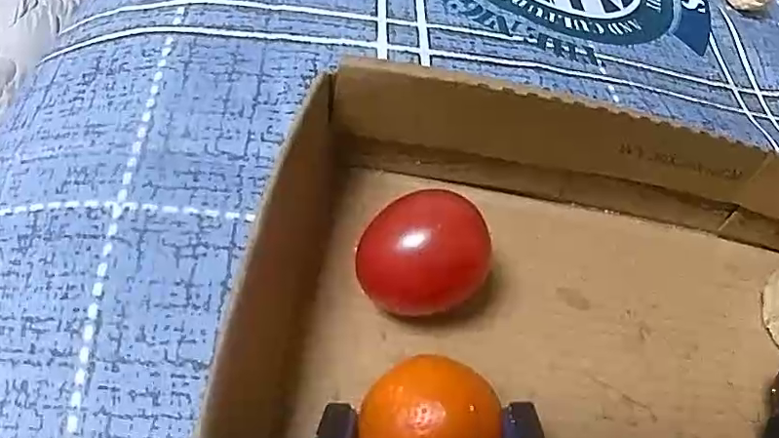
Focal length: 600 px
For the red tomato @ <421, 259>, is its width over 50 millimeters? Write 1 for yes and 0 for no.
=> 0
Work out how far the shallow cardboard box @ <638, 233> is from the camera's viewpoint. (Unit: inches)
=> 6.8 inches.
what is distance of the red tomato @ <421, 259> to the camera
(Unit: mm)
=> 127 millimeters.
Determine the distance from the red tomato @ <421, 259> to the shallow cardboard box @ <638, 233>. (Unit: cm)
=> 8.0 centimeters.
